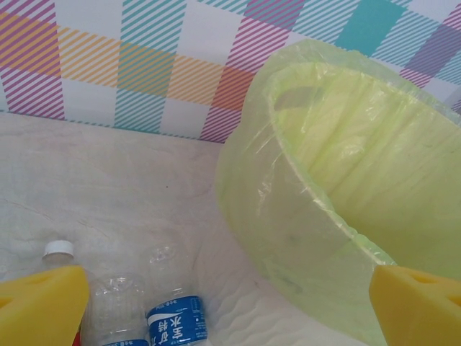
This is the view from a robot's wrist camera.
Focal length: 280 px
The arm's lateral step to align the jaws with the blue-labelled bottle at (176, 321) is 2.1 in to the left.
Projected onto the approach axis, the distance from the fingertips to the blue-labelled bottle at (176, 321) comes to 5.3 in.
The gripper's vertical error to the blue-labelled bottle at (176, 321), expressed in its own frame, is 8.0 in down.
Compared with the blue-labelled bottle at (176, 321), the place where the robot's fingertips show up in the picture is higher.
